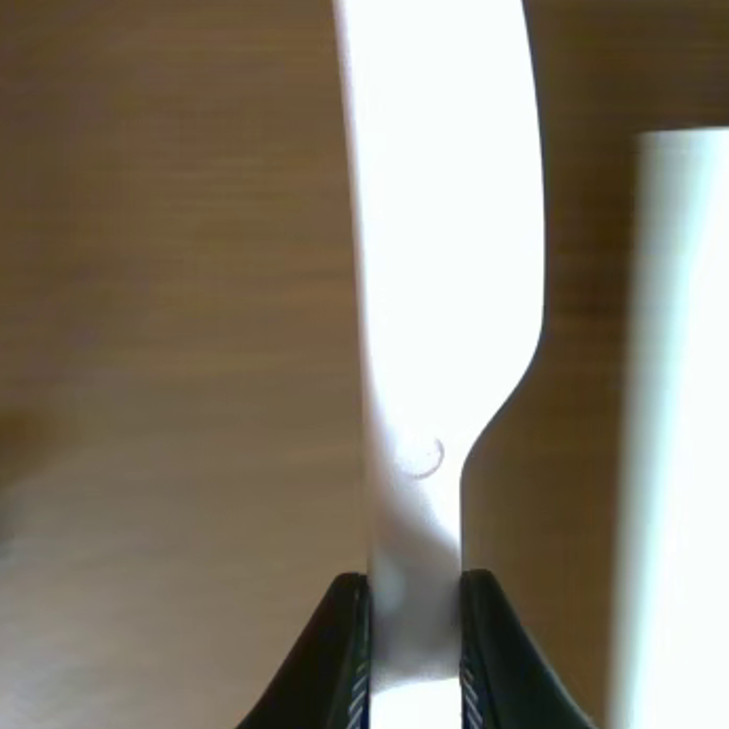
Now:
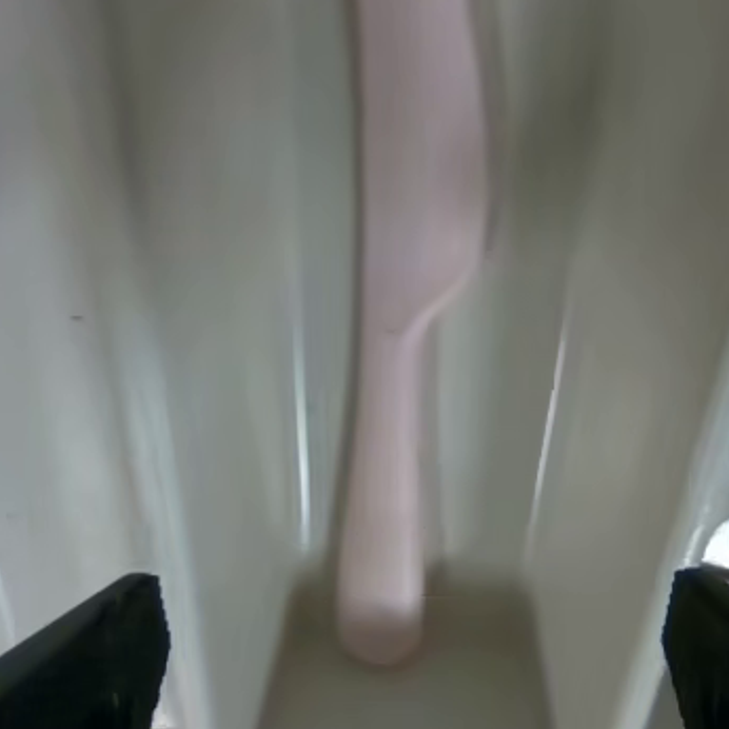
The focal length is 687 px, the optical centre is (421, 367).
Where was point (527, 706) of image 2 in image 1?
out of view
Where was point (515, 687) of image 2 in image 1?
out of view
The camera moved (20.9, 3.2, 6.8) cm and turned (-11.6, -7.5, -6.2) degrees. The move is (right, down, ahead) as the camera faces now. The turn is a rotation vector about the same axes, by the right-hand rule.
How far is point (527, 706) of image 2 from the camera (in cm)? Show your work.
Match in image 1: out of view, so can't triangulate
Estimated depth: about 16.2 cm
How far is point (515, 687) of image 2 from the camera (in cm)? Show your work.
Match in image 1: out of view, so can't triangulate
Estimated depth: about 16.5 cm
